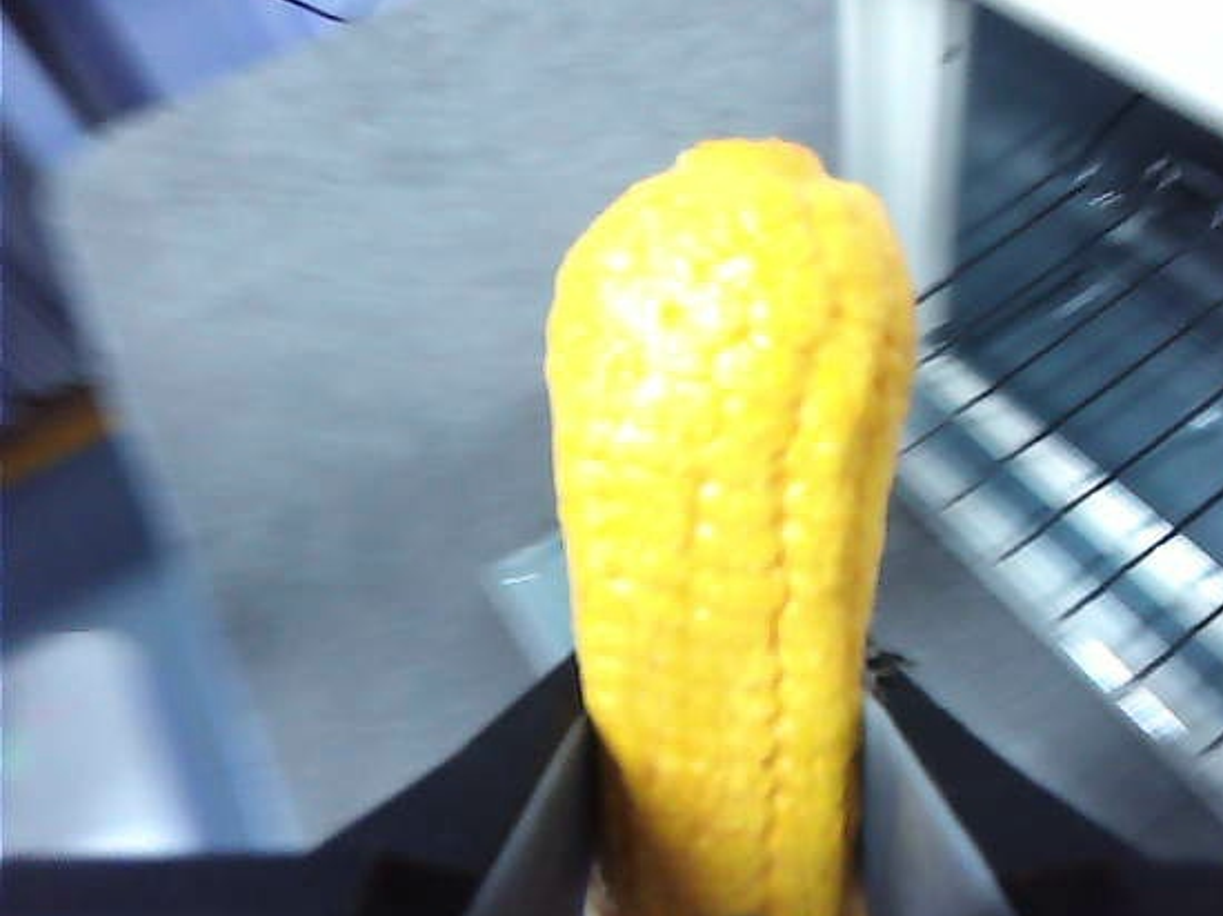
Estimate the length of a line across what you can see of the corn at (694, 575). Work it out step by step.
Real size: about 3.0 cm
Endpoints: (572, 575), (875, 575)
Size in the image = 875 - 572 = 303 px
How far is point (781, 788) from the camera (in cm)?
10.0
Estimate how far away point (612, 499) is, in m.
0.092
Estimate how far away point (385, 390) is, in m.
0.452
